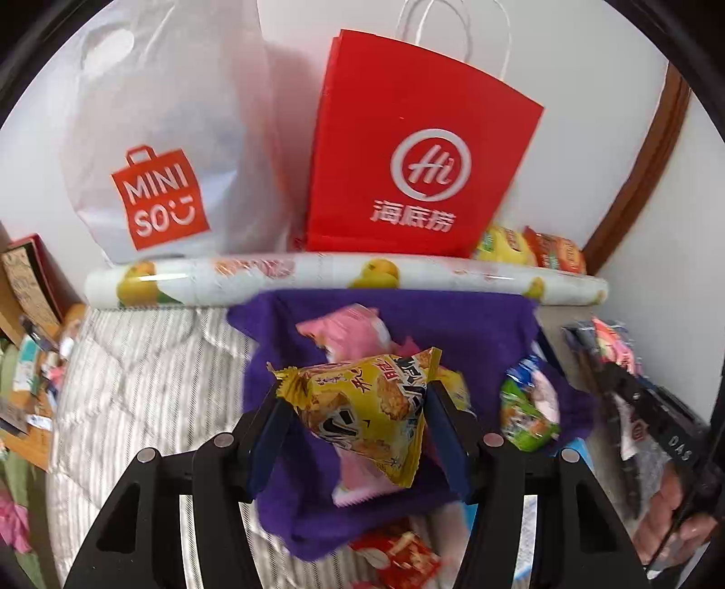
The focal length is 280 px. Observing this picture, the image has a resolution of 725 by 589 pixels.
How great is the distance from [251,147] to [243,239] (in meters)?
0.094

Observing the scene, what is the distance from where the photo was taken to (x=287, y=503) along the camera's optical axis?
0.465 ft

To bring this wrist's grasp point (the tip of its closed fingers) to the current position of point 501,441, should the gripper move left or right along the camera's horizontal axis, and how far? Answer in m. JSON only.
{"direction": "right", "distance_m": 0.044}

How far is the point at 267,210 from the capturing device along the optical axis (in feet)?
0.847

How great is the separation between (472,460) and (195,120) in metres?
0.254

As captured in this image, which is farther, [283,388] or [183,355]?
[183,355]

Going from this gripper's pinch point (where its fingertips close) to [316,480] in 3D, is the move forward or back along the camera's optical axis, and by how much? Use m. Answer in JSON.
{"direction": "forward", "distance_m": 0.046}

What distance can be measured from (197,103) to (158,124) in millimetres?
36

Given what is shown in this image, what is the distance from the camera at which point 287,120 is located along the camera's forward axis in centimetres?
26.9

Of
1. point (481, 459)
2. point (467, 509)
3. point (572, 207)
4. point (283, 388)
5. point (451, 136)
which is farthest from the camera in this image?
point (572, 207)

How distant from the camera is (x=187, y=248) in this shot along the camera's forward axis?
228 millimetres

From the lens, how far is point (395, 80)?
171 millimetres

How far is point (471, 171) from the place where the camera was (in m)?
0.250

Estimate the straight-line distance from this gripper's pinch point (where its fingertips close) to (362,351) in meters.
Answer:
0.086

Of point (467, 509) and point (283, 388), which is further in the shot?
point (467, 509)

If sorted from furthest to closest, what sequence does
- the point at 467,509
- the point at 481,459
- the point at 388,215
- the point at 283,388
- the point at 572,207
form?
the point at 572,207 → the point at 388,215 → the point at 467,509 → the point at 283,388 → the point at 481,459

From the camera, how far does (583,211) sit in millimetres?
448

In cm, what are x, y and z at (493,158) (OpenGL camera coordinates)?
(14.6, 16.8, -23.9)

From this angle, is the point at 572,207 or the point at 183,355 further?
the point at 572,207

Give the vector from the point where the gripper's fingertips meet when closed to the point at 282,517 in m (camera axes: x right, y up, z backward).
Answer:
(-0.046, -0.090, -0.004)

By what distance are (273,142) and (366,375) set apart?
242 mm

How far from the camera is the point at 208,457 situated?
0.063 meters

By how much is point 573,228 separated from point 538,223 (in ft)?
0.451

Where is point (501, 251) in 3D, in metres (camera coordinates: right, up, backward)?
(0.226, 0.100, -0.387)

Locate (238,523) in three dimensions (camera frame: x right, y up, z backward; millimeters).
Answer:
(-28, -48, -47)

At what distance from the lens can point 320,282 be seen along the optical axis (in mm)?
263

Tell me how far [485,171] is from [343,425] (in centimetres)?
28.7
